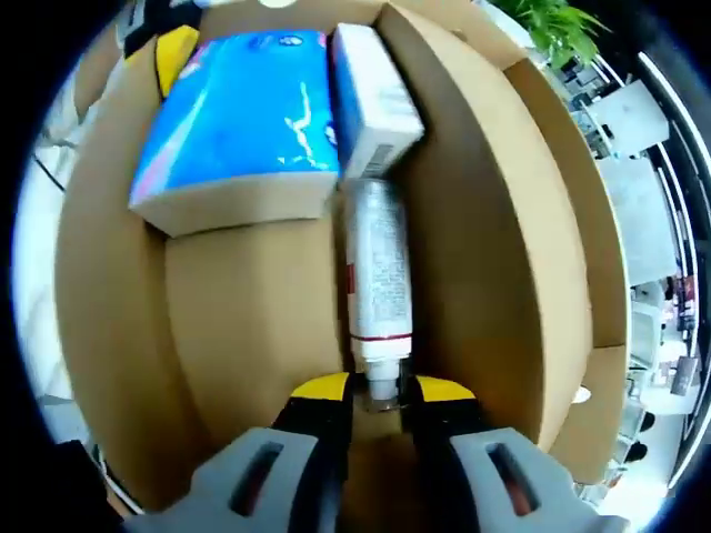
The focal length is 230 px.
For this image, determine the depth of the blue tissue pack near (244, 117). 7.0 cm.
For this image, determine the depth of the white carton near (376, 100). 8.2 cm.
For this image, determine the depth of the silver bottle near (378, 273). 10.6 cm.
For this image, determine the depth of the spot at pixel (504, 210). 6.6 cm.
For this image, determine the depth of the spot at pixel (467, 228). 8.4 cm.
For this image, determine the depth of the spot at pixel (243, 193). 8.2 cm.
